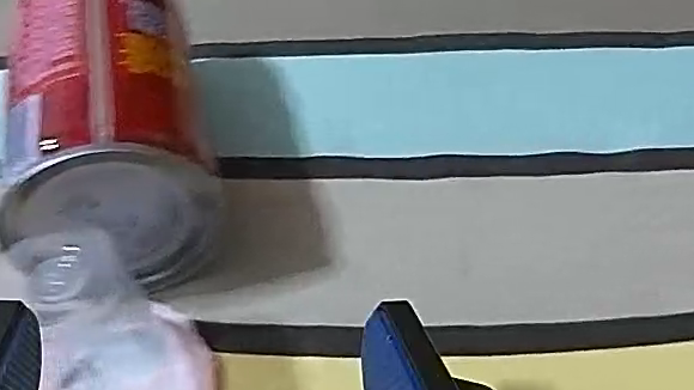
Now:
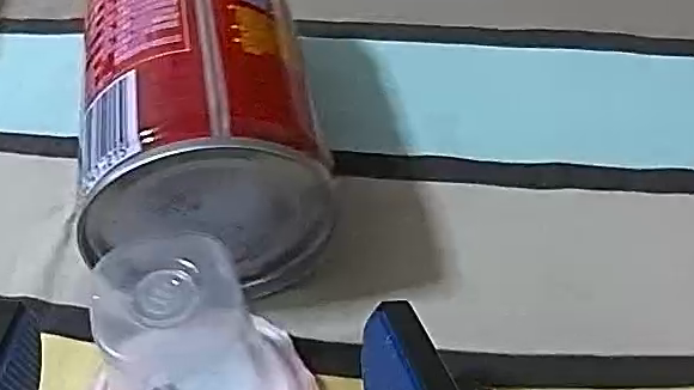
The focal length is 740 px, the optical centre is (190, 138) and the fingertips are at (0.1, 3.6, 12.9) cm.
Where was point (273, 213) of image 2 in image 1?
[164, 210]
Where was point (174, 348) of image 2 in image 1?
[86, 331]
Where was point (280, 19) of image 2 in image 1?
[174, 43]
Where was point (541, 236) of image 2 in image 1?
[425, 221]
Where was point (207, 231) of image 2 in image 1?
[102, 226]
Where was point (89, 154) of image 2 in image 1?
[4, 167]
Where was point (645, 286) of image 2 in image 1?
[527, 261]
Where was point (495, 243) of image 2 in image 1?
[381, 230]
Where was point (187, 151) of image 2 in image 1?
[77, 156]
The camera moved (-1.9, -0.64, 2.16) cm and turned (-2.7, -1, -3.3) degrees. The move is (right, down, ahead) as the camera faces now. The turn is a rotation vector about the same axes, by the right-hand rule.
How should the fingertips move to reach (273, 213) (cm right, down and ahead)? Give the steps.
Same point in image 1: (164, 210)
Lens distortion: small
Without the rotation = (164, 210) rotated by (2.7, 1, 3.3) degrees = (174, 174)
Parallax in x = 174 − 273 = -99 px
Pixels from centre = 174 − 190 = -16 px
Depth = (focal length × move right − pixels from centre × move ahead) / parallax = (740 × (-1.9) − (-16) × 2.16) / (-99) = (-1406 − (-34.56)) / (-99) = -1371.44 / (-99) = 13.9 cm
Right of the camera = (x − centre x) × depth / focal length = (273 − 190) × 13.9 / 740 = 1.6 cm
Down from the camera = (y − centre y) × depth / focal length = (213 − 138) × 13.9 / 740 = 1.4 cm
Offset = (right, down, depth) − fingertips = (1.6, 1.4, 13.9) − (0.1, 3.6, 12.9) = (1.5, -2.2, 1.0) cm
Between the fingers? no
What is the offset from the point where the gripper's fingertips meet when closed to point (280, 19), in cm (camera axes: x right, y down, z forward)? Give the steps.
Same point in image 1: (174, 43)
Lens distortion: small
Without the rotation = (174, 43) rotated by (2.7, 1, 3.3) degrees = (193, 7)
Parallax in x = 193 − 280 = -87 px
Pixels from centre = 193 − 190 = 3 px
Depth = (focal length × move right − pixels from centre × move ahead) / parallax = (740 × (-1.9) − 3 × 2.16) / (-87) = (-1406 − 6.48) / (-87) = -1412.48 / (-87) = 16.2 cm
Right of the camera = (x − centre x) × depth / focal length = (280 − 190) × 16.2 / 740 = 2.0 cm
Down from the camera = (y − centre y) × depth / focal length = (19 − 138) × 16.2 / 740 = -2.6 cm
Offset = (right, down, depth) − fingertips = (2.0, -2.6, 16.2) − (0.1, 3.6, 12.9) = (1.9, -6.2, 3.3) cm
Between the fingers? no
